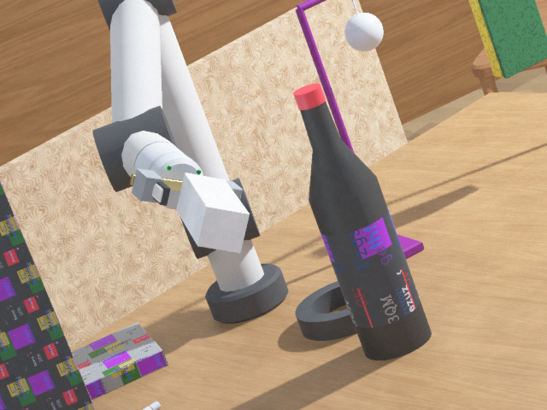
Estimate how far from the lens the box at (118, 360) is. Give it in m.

The distance from the camera to the box at (118, 360) comes out to 2.29 m.

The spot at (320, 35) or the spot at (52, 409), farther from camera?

For the spot at (320, 35) versus the spot at (52, 409), the deeper object is the spot at (320, 35).

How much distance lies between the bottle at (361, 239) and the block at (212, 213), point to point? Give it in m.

In the real scene, the bottle at (361, 239) and the block at (212, 213) are separated by 0.20 m, point to point.

